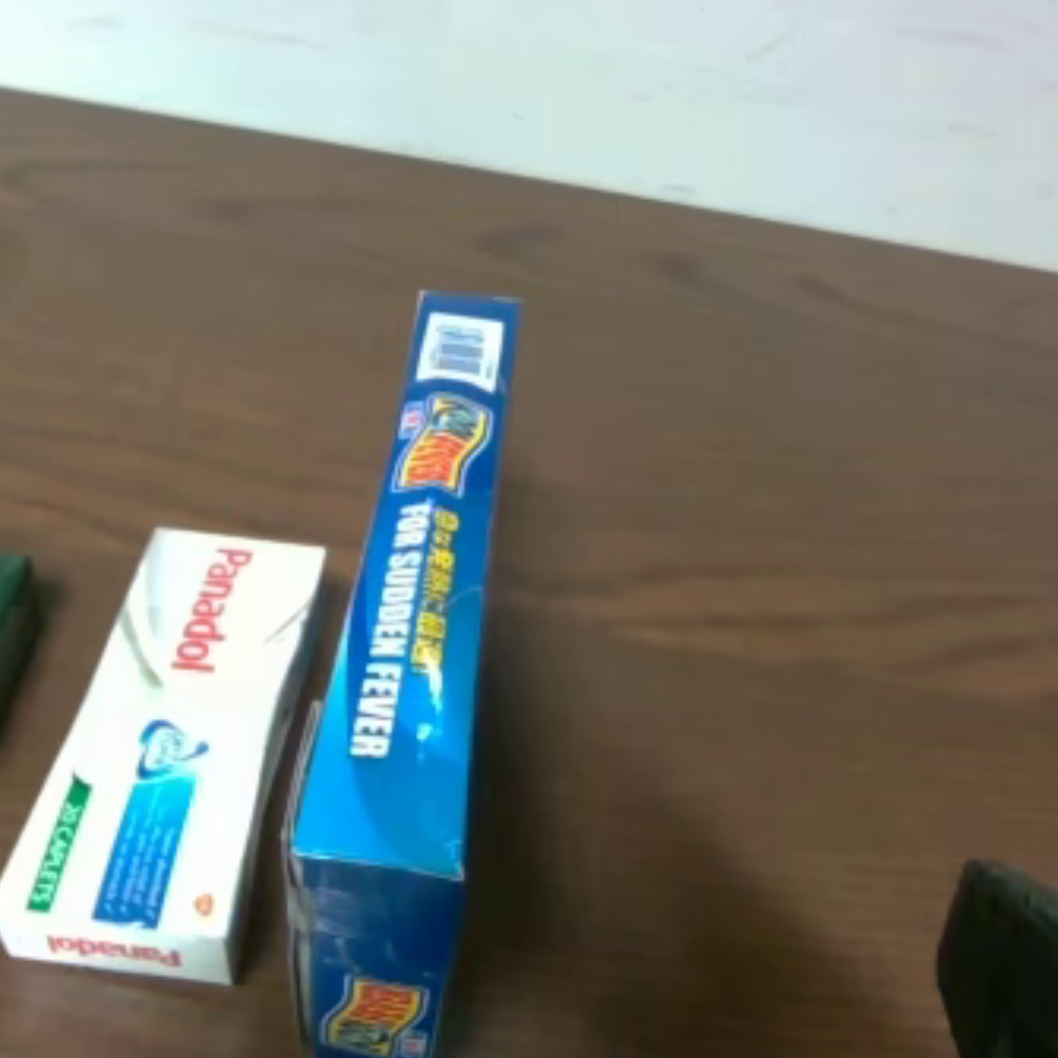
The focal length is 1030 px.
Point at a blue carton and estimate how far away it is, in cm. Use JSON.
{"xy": [383, 784], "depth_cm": 15.4}
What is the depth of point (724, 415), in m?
0.429
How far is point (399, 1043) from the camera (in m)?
0.184
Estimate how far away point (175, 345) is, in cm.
41.2
